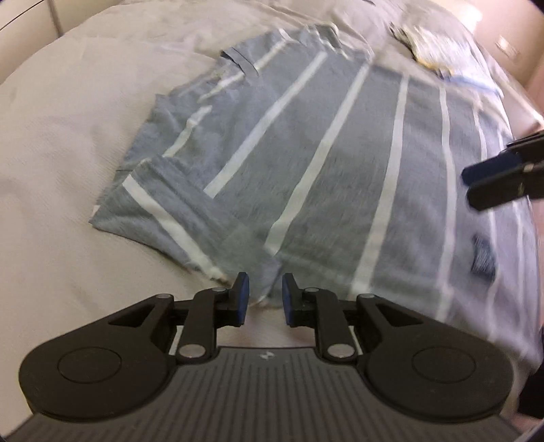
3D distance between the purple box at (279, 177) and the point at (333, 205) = no purple box visible
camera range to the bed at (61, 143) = 232 millimetres
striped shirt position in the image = (306, 163)
